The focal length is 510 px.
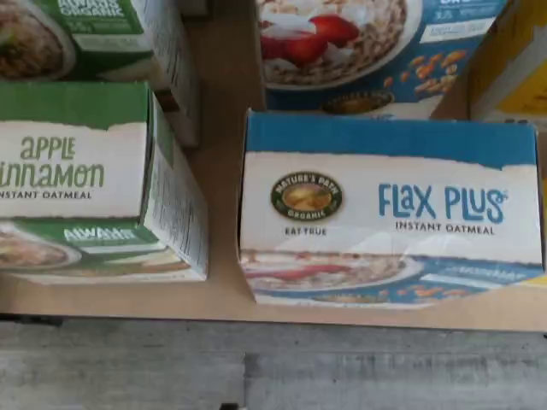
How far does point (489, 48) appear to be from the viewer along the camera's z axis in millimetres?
397

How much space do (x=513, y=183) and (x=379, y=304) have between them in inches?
5.87

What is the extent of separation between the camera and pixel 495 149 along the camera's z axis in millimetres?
216

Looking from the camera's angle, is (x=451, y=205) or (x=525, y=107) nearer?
(x=451, y=205)

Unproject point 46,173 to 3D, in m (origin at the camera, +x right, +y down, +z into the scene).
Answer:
(-0.096, -0.017, 0.213)

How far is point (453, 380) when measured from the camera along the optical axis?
0.464 meters

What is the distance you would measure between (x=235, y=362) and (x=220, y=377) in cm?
1.8

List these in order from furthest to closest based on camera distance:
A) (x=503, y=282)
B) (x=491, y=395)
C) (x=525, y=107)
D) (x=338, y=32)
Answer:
(x=491, y=395) > (x=525, y=107) > (x=338, y=32) > (x=503, y=282)

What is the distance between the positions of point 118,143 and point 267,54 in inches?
4.15

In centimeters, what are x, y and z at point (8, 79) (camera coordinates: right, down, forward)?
(-16.6, -8.3, 31.6)

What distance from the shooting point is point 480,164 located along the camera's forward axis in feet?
0.702

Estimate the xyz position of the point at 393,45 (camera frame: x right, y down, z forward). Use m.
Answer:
(0.062, -0.093, 0.285)

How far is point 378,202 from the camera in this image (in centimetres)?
20.8

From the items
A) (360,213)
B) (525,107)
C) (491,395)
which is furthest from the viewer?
(491,395)

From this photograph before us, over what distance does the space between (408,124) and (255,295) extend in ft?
0.524

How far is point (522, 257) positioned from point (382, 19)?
0.442 ft

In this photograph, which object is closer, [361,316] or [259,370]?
[361,316]

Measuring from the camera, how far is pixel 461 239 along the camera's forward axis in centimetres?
20.6

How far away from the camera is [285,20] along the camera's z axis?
25.3 centimetres

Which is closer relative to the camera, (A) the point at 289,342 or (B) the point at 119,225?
(B) the point at 119,225

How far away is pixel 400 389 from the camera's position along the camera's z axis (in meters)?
0.463

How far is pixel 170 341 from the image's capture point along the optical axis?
0.473m

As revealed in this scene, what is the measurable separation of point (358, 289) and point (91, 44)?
19.7 centimetres
